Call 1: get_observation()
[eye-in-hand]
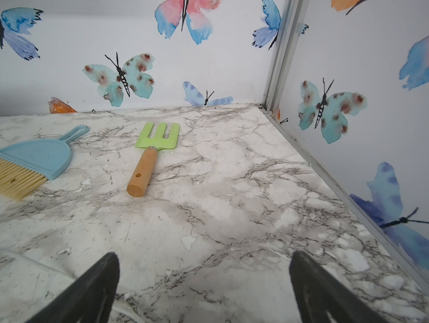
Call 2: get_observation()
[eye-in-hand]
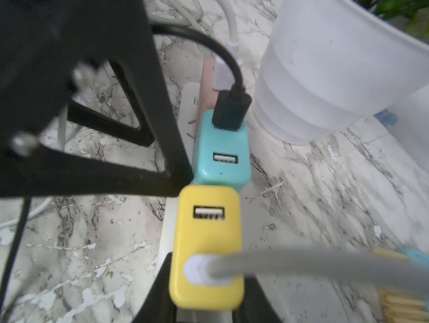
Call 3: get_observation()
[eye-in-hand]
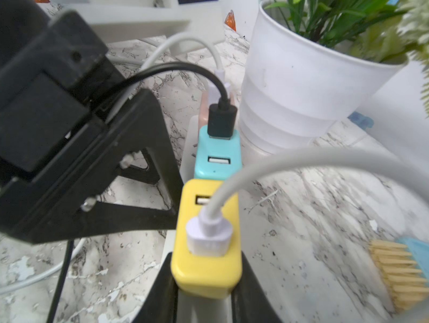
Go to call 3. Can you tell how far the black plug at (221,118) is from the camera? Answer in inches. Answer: approx. 3.9 inches
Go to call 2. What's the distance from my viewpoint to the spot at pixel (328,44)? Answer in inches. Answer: approx. 4.7 inches
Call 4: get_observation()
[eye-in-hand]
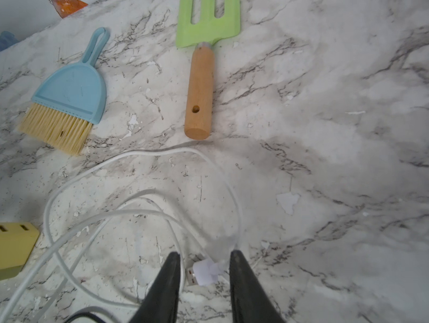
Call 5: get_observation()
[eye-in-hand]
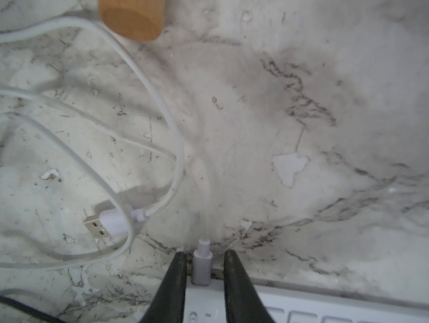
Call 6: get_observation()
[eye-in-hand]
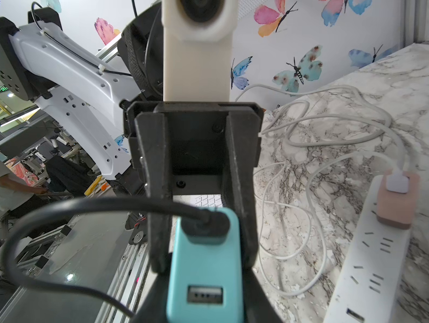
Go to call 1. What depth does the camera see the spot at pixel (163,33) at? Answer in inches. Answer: approx. 14.7 inches
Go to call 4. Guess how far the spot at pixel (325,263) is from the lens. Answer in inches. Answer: approx. 5.0 inches
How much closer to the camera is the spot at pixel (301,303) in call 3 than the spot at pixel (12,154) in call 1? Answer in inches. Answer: 4.4 inches
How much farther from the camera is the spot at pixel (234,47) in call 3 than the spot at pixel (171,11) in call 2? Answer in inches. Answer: 5.4 inches
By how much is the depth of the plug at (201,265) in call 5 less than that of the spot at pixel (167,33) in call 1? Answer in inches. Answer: 11.1 inches
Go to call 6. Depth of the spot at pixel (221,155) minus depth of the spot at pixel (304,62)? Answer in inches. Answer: approx. -18.4 inches
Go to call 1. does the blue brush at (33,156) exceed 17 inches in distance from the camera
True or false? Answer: false
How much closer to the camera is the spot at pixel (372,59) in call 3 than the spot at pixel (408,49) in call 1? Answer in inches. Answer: 4.1 inches
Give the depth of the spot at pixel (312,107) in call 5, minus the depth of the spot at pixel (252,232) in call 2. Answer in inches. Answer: -2.7 inches
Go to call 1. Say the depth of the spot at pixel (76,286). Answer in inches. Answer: approx. 2.6 inches
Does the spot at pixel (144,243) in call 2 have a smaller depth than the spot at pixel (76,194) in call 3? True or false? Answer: false
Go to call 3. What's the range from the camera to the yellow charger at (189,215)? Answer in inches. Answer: approx. 2.9 inches
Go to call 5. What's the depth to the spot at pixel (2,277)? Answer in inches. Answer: approx. 4.1 inches
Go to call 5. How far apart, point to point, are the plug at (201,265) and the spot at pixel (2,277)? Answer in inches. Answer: approx. 5.2 inches
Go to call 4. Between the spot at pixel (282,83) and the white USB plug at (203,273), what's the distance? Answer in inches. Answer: approx. 6.3 inches
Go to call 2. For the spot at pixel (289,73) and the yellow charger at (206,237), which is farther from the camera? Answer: the spot at pixel (289,73)
